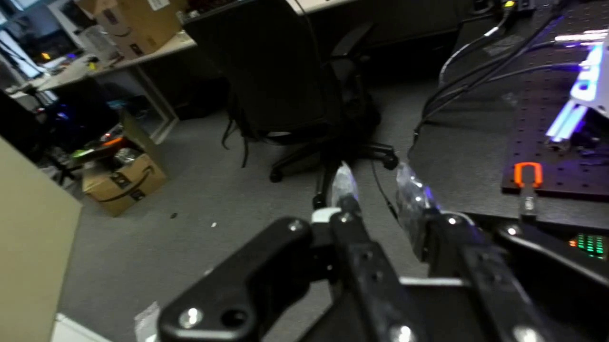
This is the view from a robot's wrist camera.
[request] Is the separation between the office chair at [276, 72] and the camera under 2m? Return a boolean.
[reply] true
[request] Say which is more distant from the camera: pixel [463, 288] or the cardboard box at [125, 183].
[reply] the cardboard box at [125, 183]
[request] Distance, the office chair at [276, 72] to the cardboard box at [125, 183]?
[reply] 1.51m
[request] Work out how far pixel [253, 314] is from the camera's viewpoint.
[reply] 0.08m
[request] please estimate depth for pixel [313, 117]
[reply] 1.34m
